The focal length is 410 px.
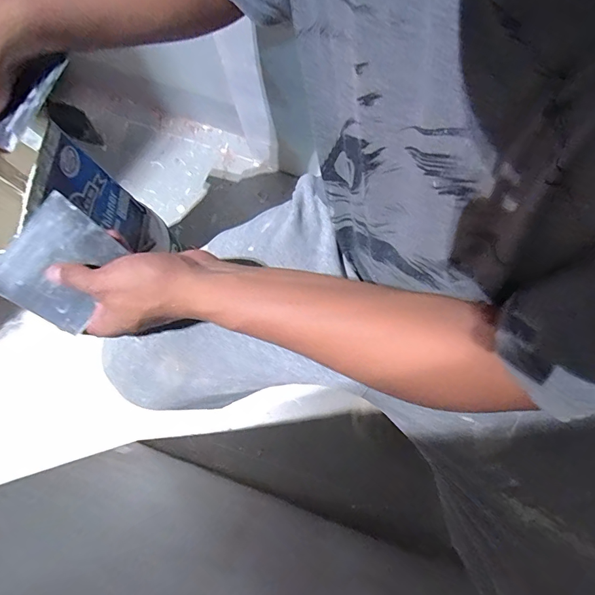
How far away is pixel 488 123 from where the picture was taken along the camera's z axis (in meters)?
0.200

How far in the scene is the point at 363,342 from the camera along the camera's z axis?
27.2cm

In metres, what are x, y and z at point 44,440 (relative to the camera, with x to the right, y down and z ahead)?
(-0.601, 0.342, 1.015)

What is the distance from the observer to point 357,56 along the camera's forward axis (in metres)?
0.238

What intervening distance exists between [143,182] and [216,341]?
63.2cm

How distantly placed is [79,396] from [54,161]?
0.756 meters

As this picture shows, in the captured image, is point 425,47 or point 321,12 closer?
point 425,47

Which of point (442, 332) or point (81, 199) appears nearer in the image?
point (442, 332)

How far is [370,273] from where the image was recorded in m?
0.388

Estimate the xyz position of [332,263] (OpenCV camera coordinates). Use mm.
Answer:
(37, -35, 415)

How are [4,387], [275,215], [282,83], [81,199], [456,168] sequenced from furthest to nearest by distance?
1. [4,387]
2. [282,83]
3. [81,199]
4. [275,215]
5. [456,168]

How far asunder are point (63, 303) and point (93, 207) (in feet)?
0.756

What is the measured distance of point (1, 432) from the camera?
953mm

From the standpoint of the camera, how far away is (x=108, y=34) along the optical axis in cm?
39.0

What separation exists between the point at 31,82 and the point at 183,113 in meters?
0.570

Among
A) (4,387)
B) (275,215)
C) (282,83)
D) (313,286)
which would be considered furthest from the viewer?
(4,387)

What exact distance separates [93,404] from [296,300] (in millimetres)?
953

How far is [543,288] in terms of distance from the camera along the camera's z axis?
222 millimetres

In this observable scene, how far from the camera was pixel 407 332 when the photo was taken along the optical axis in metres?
0.263

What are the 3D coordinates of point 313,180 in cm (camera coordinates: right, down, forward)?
(1.9, -13.5, 47.3)

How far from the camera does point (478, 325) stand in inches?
9.99

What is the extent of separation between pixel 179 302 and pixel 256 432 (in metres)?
0.569

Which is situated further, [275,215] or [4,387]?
[4,387]
